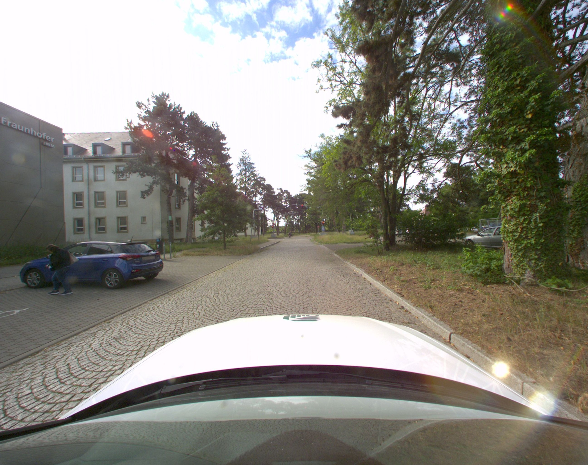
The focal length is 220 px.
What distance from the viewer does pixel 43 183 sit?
1616 cm

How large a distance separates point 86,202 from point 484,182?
135ft

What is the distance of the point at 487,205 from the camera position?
4.54m

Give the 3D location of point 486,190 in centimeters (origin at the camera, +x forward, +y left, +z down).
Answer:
(446, -381, -81)

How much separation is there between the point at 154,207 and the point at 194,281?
88.3 ft

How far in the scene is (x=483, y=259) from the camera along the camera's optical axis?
4.78 meters

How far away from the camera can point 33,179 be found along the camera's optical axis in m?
15.6

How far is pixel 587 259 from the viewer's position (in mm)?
4833

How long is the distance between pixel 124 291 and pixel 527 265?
32.2ft

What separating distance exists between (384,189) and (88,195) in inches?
1462

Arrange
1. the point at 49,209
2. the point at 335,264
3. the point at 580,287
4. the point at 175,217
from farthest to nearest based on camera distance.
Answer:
the point at 175,217
the point at 49,209
the point at 335,264
the point at 580,287

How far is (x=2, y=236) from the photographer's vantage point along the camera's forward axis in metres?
13.9

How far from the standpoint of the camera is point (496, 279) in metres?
4.52

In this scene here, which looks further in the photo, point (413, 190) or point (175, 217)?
point (175, 217)

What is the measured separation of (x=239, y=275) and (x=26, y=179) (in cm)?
1876

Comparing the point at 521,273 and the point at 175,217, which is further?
the point at 175,217

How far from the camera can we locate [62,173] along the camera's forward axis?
1747cm

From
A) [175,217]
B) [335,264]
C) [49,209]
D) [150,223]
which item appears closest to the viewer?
[335,264]

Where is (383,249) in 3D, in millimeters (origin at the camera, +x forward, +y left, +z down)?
(13731, -5363, 1118)

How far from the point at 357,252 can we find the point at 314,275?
5.60 metres

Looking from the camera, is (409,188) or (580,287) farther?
(409,188)

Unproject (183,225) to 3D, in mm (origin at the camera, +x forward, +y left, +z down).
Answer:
(35073, 18339, -934)

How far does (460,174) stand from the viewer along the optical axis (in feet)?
33.8
